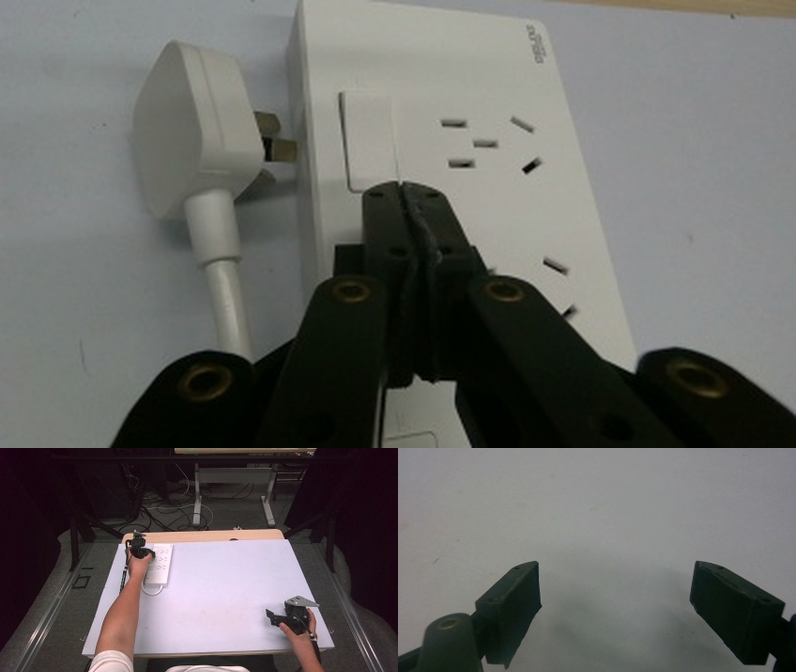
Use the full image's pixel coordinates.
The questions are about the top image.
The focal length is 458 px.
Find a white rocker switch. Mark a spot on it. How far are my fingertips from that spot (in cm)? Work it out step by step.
Where the fingertips would meet: at (409, 245), depth ≈ 11.2 cm
White rocker switch: at (370, 141), depth ≈ 12.4 cm
Forward = object depth − fingertip depth = 12.4 − 11.2 = 1.2 cm
Right of the fingertips ≈ -1.0 cm
Down from the fingertips ≈ -2.7 cm
Straight-line distance = √(forward² + right² + down²) = √(1.2² + (-1.0)² + (-2.7)²) = 3.1 cm
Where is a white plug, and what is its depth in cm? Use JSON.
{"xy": [199, 128], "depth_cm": 10.0}
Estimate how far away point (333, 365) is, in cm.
5.9
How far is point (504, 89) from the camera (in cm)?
14.3
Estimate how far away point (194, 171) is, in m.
0.102
